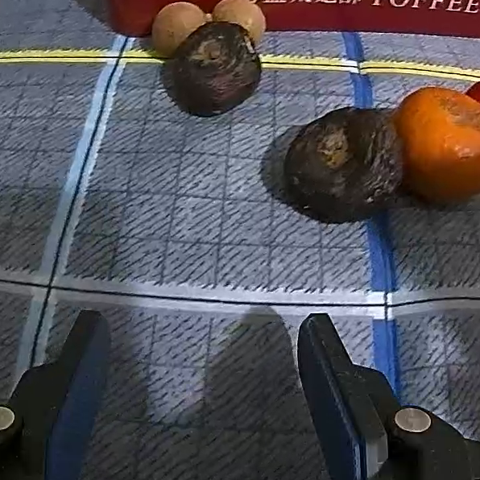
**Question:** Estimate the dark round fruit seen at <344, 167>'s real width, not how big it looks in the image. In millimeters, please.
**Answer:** 38 millimeters

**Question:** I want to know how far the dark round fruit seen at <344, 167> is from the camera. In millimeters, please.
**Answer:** 145 millimeters

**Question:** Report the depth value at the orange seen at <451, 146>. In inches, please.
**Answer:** 5.7 inches

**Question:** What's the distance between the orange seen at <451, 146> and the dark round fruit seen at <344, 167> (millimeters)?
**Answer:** 38 millimeters

